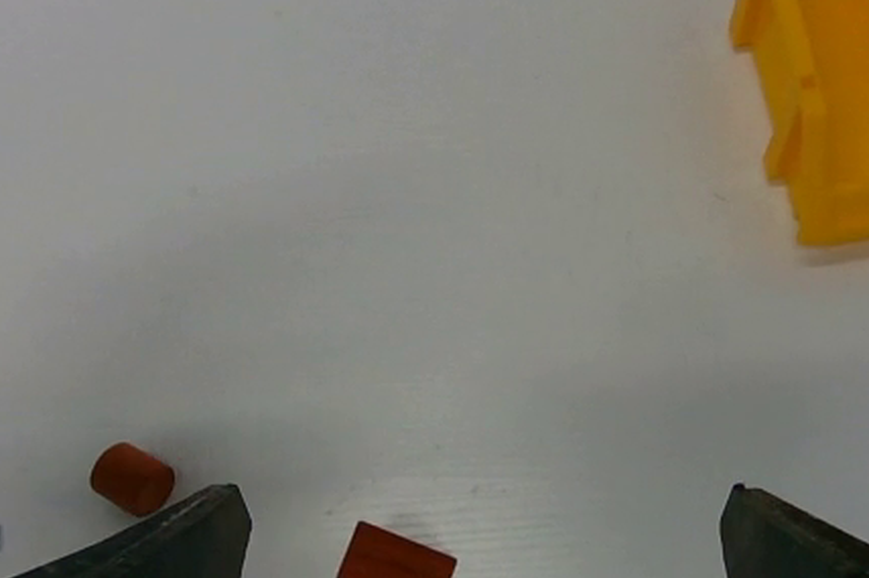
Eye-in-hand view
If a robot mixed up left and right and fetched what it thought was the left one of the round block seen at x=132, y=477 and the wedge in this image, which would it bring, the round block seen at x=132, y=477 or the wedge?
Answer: The wedge.
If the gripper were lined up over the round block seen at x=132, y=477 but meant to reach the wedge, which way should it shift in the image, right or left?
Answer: Right.
